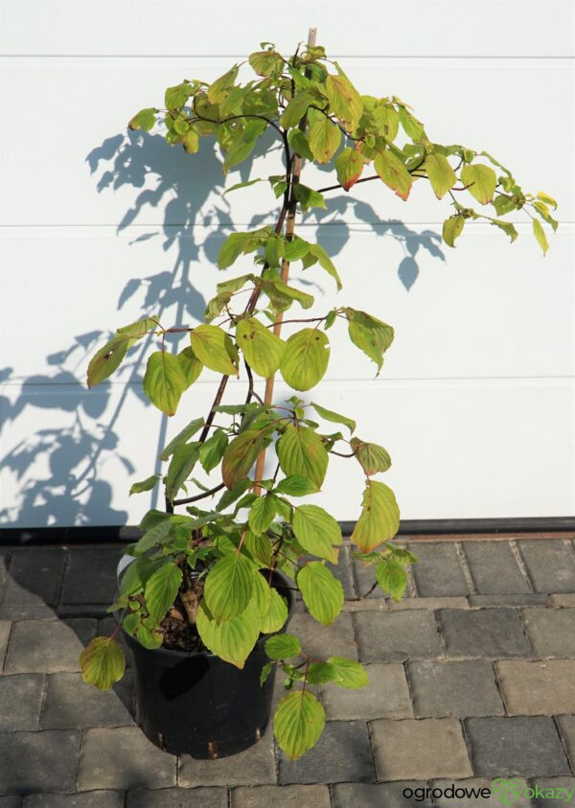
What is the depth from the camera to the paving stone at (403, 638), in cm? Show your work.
Edge pixels: (356, 638), (439, 634)
Physical span across the line of sight ≈ 23.1 cm
Span in pixels = √((439 - 356)² + (638 - 634)²) = 83 px
Focal length ≈ 1000 px
Depth = focal length × physical span / span in pixels = 1000 × 23.1 / 83 = 278.3 cm
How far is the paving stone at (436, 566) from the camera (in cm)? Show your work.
Edge pixels: (412, 574), (465, 574)
Physical span across the line of sight ≈ 16.1 cm
Span in pixels = 465 - 412 = 53 px
Depth = focal length × physical span / span in pixels = 1000 × 16.1 / 53 = 303.8 cm
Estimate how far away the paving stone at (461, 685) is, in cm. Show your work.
Edge pixels: (411, 688), (498, 689)
Physical span across the line of sight ≈ 22.7 cm
Span in pixels = √((498 - 411)² + (689 - 688)²) = 87 px
Depth = focal length × physical span / span in pixels = 1000 × 22.7 / 87 = 260.9 cm
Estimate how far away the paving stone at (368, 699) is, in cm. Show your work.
Edge pixels: (322, 697), (409, 691)
Physical span across the line of sight ≈ 22.5 cm
Span in pixels = √((409 - 322)² + (697 - 691)²) = 87 px
Depth = focal length × physical span / span in pixels = 1000 × 22.5 / 87 = 258.6 cm
